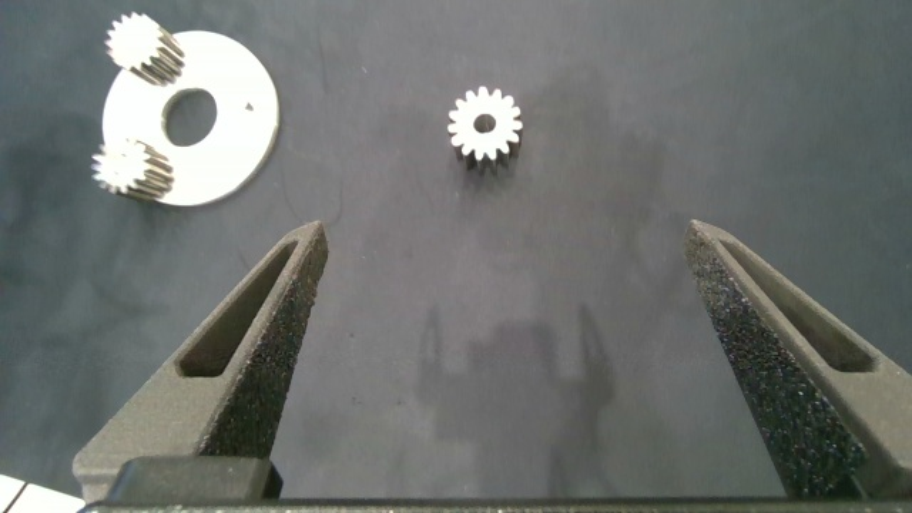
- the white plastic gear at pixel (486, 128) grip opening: 4.9 cm.
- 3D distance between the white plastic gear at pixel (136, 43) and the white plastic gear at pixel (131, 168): 9.7 cm.
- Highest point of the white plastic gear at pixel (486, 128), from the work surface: 3.2 cm.
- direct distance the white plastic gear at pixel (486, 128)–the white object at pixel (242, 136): 18.7 cm.
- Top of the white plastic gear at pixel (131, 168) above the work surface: 3.6 cm.
